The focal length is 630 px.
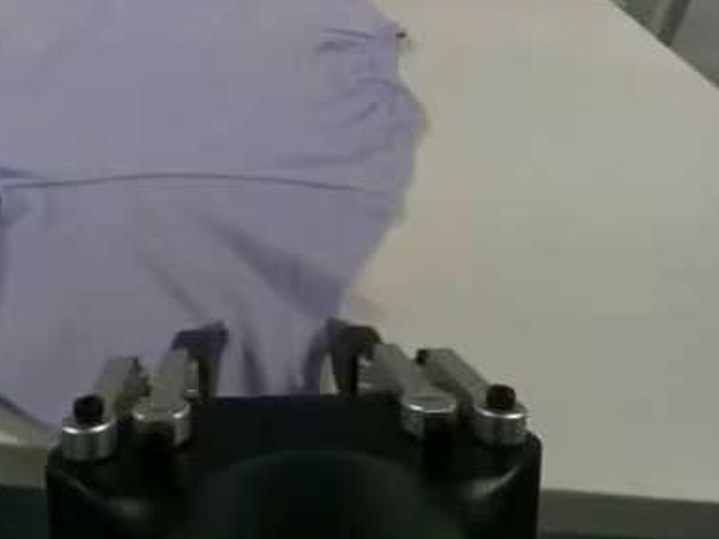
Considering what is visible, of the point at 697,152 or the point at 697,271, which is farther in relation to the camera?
the point at 697,152

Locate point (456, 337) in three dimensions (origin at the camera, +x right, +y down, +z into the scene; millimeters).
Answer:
(38, 27, 259)

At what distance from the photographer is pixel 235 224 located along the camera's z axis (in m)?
0.292

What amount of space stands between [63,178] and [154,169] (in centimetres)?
4.6

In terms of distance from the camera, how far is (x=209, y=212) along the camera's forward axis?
296 millimetres

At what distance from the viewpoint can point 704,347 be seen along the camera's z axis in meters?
0.272

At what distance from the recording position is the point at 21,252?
0.851 ft

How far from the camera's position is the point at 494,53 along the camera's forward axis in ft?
1.679

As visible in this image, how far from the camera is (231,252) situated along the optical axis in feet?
0.927

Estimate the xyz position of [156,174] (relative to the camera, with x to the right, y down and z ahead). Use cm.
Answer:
(-10.6, -4.9, 31.7)

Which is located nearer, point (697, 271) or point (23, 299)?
point (23, 299)

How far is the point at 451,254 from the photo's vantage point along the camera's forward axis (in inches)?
11.86

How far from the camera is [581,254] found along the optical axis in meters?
0.313

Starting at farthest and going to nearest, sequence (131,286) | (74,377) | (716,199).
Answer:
(716,199) → (131,286) → (74,377)

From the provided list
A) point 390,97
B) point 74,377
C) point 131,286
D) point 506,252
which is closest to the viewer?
point 74,377

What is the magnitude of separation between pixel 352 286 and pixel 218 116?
16.4cm

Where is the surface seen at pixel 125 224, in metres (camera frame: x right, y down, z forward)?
(-0.109, -0.021, 0.282)

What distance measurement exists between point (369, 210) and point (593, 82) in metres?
0.262

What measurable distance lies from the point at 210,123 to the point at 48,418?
0.715ft

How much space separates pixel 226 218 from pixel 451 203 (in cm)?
11.9

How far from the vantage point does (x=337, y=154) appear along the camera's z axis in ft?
1.174

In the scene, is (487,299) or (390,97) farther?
(390,97)

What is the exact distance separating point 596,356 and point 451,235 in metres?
0.088
